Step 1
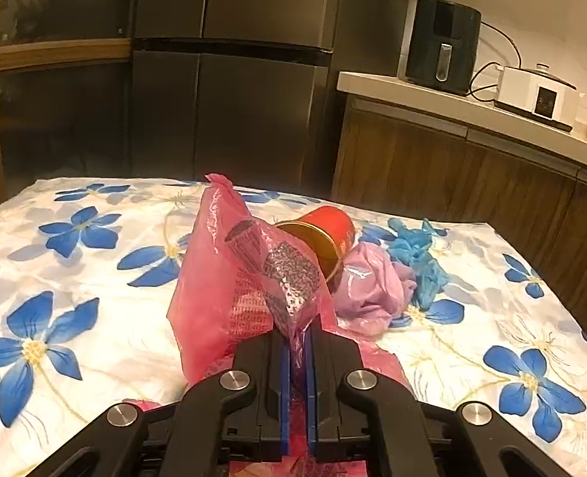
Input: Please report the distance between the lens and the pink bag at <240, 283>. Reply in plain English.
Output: Depth: 11.6 centimeters.
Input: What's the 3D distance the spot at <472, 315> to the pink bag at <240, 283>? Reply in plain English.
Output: 26.1 centimeters
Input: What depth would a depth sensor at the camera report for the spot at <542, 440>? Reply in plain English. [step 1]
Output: It's 17.8 centimeters away.
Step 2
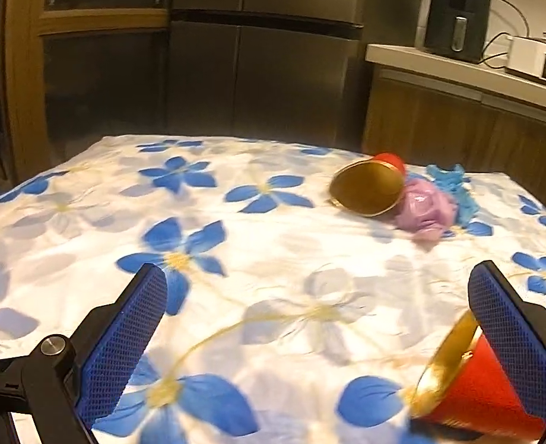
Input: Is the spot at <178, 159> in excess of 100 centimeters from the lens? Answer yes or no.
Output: no
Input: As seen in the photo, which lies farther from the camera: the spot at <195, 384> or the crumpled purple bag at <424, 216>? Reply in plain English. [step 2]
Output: The crumpled purple bag at <424, 216> lies farther out.
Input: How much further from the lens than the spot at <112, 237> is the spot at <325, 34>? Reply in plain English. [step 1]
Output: The spot at <325, 34> is 41.6 centimeters farther back.
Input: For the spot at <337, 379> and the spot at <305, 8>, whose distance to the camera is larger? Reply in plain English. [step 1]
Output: The spot at <305, 8> is further.
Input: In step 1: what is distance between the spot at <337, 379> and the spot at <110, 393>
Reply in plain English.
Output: Estimated: 16.4 centimeters.
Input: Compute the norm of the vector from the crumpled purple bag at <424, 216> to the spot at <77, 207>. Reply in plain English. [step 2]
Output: Straight line: 33.9 centimeters.
